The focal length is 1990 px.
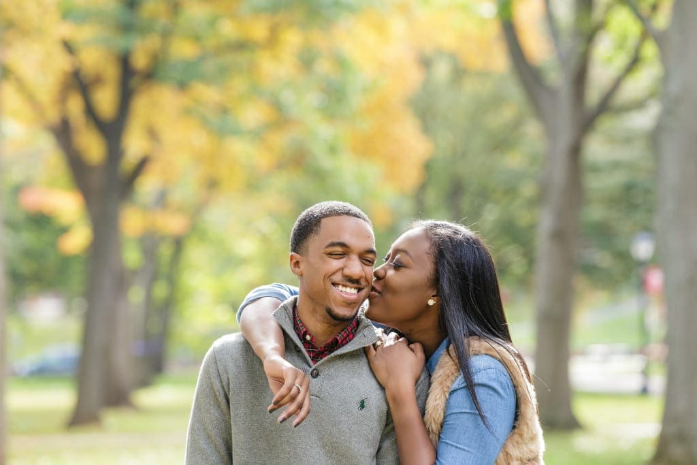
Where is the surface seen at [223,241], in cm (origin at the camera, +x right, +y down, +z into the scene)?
(-426, 30, 6775)

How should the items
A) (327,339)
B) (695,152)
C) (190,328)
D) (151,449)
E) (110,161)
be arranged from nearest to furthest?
1. (327,339)
2. (695,152)
3. (151,449)
4. (110,161)
5. (190,328)

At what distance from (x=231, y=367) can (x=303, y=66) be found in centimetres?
2985

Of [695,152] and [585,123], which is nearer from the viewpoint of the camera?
[695,152]

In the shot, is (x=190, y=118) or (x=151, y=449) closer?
(x=151, y=449)

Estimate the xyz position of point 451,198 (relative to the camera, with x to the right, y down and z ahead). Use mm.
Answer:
(3398, -1122, 65500)

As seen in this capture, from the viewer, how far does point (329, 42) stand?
36156 mm

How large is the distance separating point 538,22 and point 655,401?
13.3 meters

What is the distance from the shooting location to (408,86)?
50.0 metres

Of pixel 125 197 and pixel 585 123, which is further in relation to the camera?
pixel 125 197

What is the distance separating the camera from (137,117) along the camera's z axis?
123ft

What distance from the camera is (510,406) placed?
7.03 m

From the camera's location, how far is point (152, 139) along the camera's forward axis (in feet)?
129

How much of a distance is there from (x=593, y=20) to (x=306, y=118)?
10.1m

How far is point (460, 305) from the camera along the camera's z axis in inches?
293

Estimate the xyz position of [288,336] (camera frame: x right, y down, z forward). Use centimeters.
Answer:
(-22, 38, 721)

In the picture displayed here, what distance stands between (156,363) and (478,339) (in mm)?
65944

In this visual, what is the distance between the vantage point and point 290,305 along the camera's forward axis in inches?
293

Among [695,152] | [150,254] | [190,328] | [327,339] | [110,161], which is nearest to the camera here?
[327,339]

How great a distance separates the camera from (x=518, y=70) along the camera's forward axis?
31.7m

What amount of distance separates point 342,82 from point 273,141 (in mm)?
2875

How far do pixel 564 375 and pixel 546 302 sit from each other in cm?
124

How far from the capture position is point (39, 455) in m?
27.1
